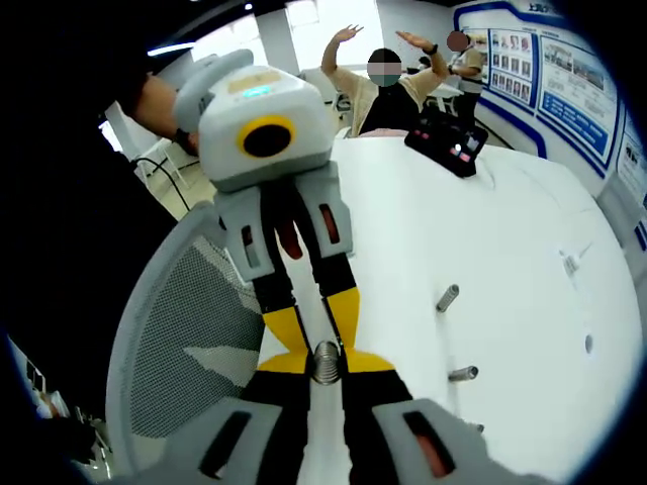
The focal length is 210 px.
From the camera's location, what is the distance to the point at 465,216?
34.5 cm

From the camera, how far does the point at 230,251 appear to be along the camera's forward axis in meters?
0.12

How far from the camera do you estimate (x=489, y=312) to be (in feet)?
0.75

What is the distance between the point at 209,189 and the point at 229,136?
2.69m

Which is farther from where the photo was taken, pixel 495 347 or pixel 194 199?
pixel 194 199

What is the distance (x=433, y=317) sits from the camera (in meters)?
0.25

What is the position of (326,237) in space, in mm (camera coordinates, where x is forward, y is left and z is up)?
(128, 1, 7)

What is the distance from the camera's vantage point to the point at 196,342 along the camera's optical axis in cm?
23.2

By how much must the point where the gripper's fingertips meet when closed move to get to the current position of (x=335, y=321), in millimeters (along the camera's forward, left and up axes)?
(-2, -1, 18)

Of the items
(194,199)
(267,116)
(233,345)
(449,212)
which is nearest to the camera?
(267,116)

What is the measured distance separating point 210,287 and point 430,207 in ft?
1.32

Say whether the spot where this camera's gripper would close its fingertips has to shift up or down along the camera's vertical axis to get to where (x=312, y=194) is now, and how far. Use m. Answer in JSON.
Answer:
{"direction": "up", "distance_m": 0.097}

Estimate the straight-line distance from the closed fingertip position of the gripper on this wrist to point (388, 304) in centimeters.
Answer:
16.7

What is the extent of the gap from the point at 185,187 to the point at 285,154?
327.3 cm

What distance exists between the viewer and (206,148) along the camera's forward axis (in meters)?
0.08

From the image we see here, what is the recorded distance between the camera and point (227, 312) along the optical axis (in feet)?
0.93

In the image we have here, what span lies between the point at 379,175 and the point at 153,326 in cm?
51.1

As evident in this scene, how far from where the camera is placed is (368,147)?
1.841 ft

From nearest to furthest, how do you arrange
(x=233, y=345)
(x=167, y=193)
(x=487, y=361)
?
(x=487, y=361)
(x=233, y=345)
(x=167, y=193)

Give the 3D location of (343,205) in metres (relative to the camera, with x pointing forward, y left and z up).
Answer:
(0.132, -0.010, 0.028)

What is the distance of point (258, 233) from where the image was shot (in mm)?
124

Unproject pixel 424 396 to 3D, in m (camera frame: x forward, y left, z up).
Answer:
(0.188, -0.114, -0.173)

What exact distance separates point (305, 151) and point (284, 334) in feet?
0.35

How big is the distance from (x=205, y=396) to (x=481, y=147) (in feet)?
2.37

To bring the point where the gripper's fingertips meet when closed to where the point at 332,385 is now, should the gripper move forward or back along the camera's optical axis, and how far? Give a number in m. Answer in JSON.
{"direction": "forward", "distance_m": 0.093}

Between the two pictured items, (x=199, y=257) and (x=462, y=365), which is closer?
(x=462, y=365)

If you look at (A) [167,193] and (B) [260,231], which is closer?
(B) [260,231]
